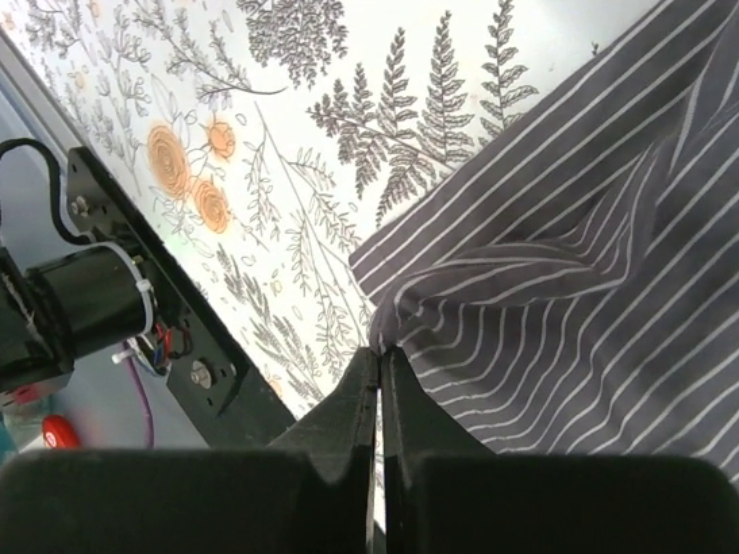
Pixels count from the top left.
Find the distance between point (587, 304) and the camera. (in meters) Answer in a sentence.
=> That's 0.151 meters.
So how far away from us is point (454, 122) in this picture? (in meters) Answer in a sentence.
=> It's 0.167 meters away.
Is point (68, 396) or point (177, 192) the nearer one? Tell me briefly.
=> Should be point (177, 192).
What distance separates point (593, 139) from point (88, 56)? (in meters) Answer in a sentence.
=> I'd say 0.297 meters.
